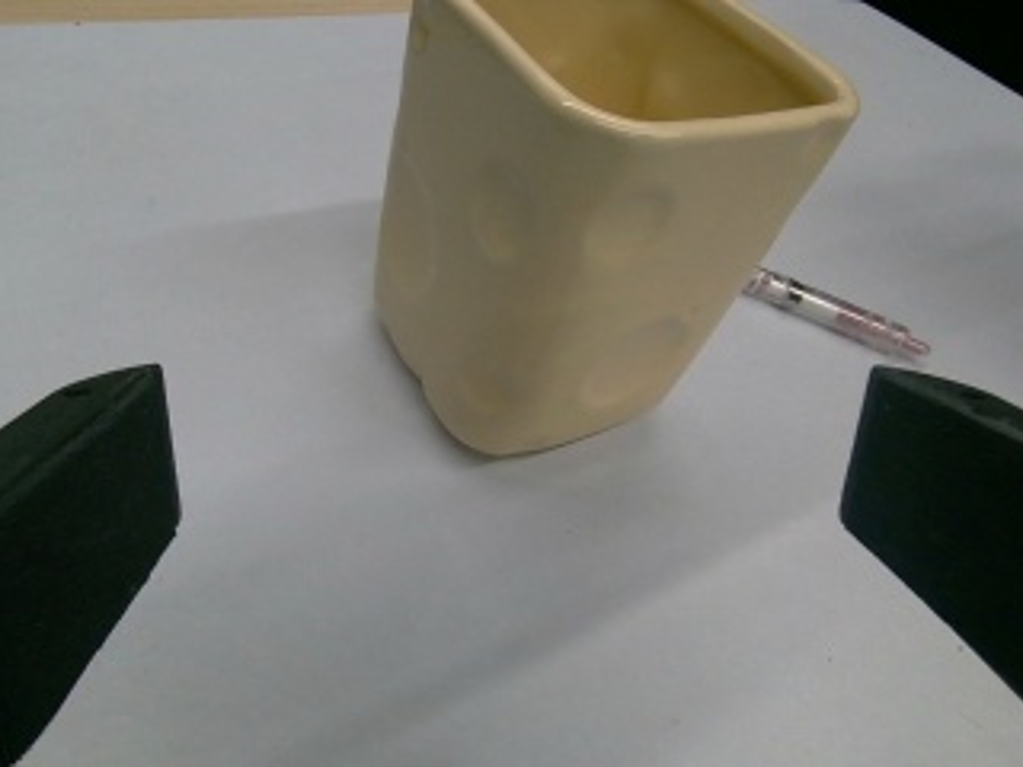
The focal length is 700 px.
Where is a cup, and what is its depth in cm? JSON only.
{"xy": [602, 225], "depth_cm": 13.7}
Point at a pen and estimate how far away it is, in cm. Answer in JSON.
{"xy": [835, 308], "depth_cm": 27.3}
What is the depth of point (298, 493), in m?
0.186
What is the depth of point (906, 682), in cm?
18.8
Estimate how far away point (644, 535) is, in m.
0.200
